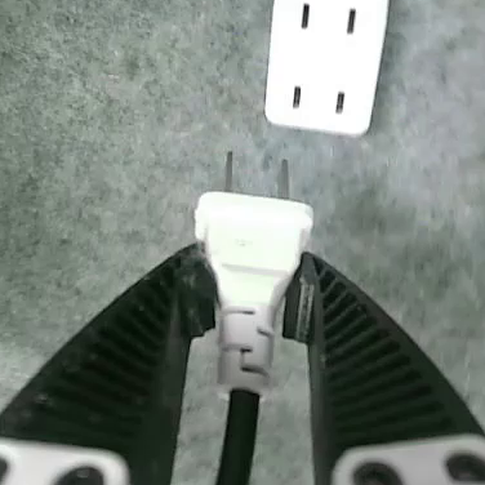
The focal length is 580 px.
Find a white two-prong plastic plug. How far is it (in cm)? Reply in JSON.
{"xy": [254, 228], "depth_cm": 11.9}
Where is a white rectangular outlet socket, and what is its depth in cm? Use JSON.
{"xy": [328, 35], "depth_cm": 15.3}
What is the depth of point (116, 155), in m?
0.199
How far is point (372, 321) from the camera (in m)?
0.106
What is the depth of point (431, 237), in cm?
19.9
